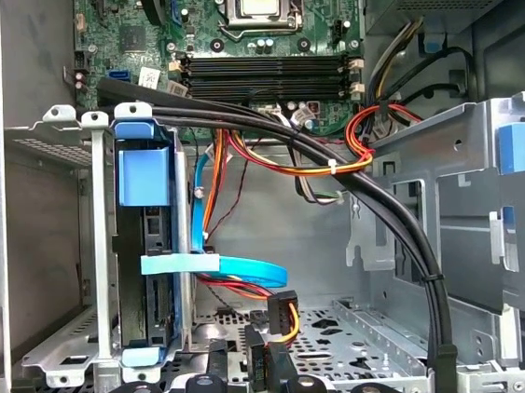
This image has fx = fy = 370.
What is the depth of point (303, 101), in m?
0.309
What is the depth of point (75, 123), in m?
0.174
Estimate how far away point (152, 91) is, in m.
0.241
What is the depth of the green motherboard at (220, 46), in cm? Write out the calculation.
Real size ≈ 24.3 cm
Opposite edges: (75, 46), (360, 46)
Apparent size = 360 - 75 = 285 px
Depth = focal length · real size / apparent size = 370 · 24.3 / 285 = 31.5 cm
